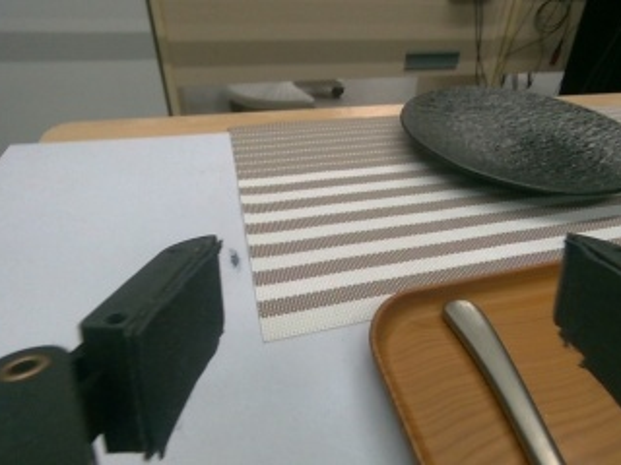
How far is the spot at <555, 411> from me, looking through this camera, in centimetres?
About 16.3 centimetres from the camera.
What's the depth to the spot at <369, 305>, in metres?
0.216 metres from the camera.
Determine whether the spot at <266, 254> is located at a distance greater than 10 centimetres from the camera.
yes
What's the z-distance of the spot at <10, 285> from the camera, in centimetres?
It's roughly 22.8 centimetres from the lens.
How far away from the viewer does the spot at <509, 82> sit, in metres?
Roughly 1.604 metres.
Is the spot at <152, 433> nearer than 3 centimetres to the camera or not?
no
